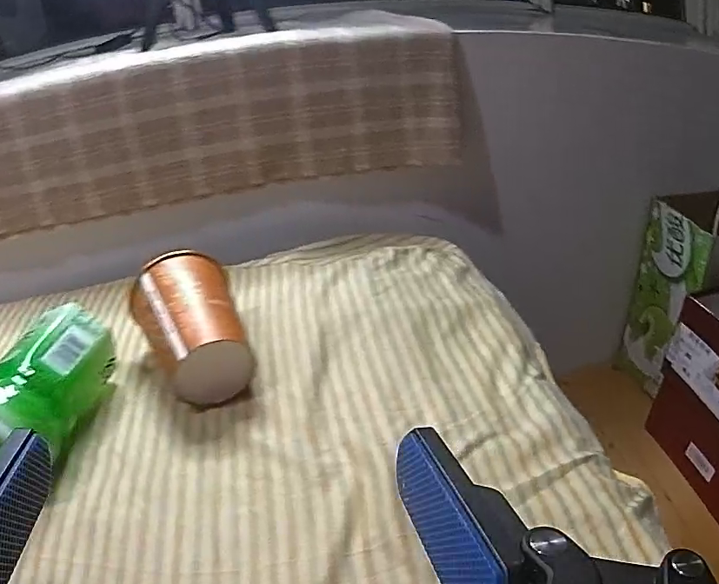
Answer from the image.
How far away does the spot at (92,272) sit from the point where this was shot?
0.448 m
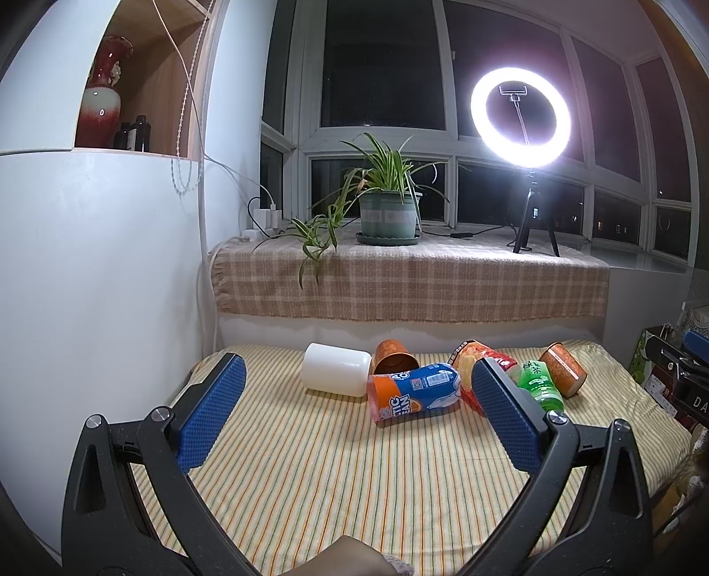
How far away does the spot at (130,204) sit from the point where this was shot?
0.288 m
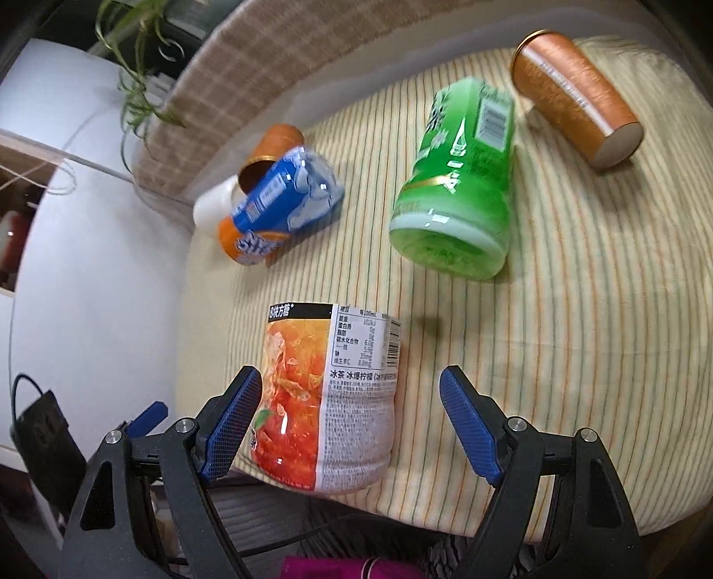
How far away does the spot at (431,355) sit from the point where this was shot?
0.161 m
